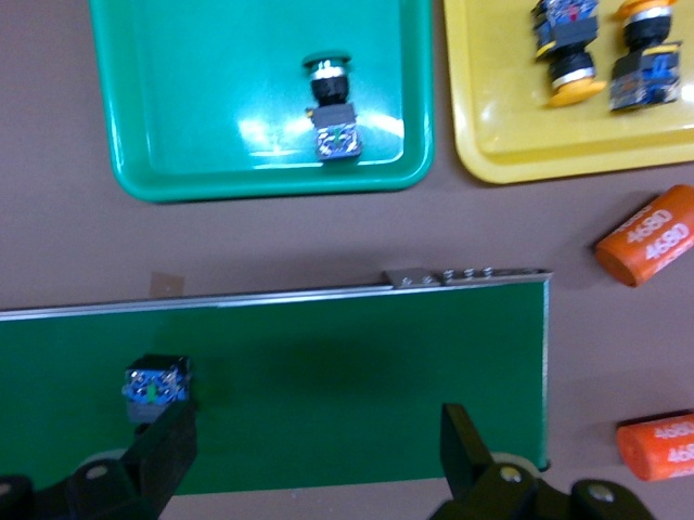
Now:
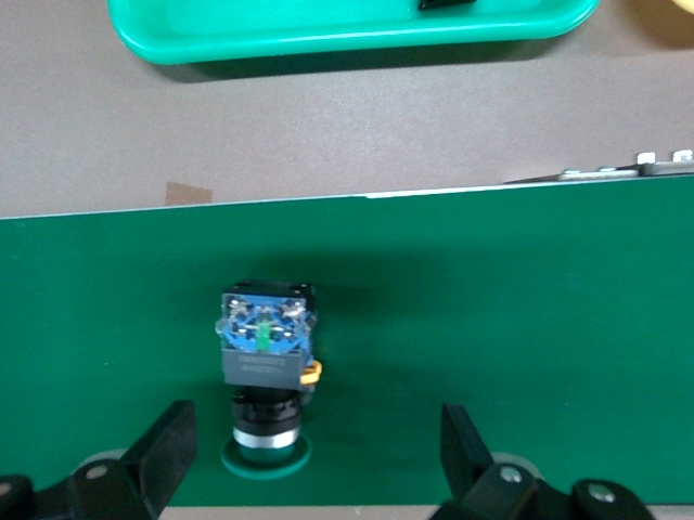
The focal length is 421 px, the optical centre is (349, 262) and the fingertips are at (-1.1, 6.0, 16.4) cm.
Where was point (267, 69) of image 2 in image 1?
[222, 199]
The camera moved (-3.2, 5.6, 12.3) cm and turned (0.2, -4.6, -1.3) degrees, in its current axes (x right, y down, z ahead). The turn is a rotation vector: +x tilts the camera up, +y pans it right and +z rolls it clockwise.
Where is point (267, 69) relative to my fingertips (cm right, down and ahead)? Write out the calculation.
In image 1: (222, 199)
Lens distortion: small
Without the rotation = (222, 199) rotated by (-0.2, 4.6, 1.3) degrees = (260, 199)
Disparity in y = 199 - 69 = 130 px
Pixels from centre = 199 - 262 = -63 px
Depth = (focal length · move down - pixels from centre · move ahead) / disparity = (421 · 5.6 - (-63) · 12.3) / 130 = (2357.6 - (-774.9)) / 130 = 3132.5 / 130 = 24.1 cm
Right of the camera = (x - centre x) · depth / focal length = (267 - 349) · 24.1 / 421 = -4.7 cm
Down from the camera = (y - centre y) · depth / focal length = (69 - 262) · 24.1 / 421 = -11.0 cm
From the fingertips = (right, down, depth) - fingertips = (-4.7, -11.0, 24.1) - (-1.1, 6.0, 16.4) = (-3.6, -17.0, 7.7) cm
Would the fingertips close on that exact spot? no
